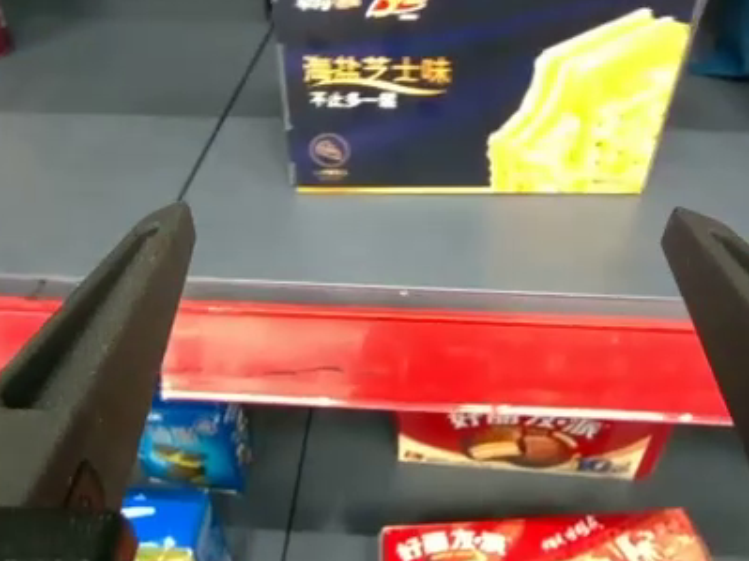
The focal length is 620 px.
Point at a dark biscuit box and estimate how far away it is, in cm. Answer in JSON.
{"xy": [490, 66], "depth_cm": 26.8}
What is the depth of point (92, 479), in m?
0.078
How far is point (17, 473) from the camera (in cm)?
6.5
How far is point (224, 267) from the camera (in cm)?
25.9
